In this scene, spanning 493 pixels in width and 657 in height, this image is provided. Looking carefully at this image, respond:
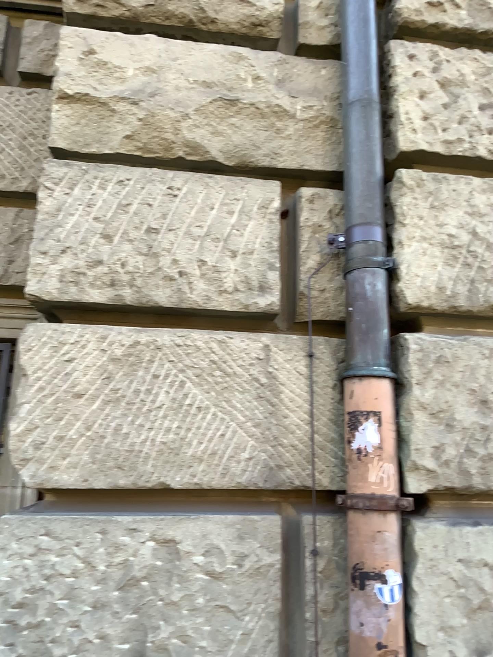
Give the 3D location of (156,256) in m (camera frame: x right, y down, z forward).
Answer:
(-0.26, -0.19, 1.59)

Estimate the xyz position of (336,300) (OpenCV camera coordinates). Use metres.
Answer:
(0.28, -0.07, 1.68)

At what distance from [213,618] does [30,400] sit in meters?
0.74

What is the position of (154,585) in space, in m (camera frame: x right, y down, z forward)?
(-0.23, 0.67, 1.38)

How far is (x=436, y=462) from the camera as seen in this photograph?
1445mm

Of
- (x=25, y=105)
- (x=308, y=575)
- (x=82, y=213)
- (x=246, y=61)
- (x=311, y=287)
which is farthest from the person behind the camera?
(x=25, y=105)

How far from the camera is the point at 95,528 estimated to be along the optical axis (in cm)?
139

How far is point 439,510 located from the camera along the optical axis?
1.45 metres

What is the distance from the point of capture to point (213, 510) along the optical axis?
153cm

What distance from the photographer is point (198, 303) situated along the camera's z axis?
1.58 m

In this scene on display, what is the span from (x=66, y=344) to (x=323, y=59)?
4.46 ft

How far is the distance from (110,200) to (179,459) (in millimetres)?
780

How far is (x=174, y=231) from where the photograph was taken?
1.62 metres

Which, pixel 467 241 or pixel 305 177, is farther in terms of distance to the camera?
pixel 305 177

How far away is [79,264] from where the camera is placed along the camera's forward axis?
5.09ft

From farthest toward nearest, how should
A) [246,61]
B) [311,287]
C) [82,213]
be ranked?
[246,61] → [311,287] → [82,213]

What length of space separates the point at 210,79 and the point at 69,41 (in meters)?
0.47

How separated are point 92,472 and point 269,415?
19.8 inches

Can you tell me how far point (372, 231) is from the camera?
5.23 feet

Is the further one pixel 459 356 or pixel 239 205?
pixel 239 205

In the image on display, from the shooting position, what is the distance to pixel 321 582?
4.80 feet

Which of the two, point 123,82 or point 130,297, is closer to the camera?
point 130,297

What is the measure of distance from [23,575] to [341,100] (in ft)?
5.58
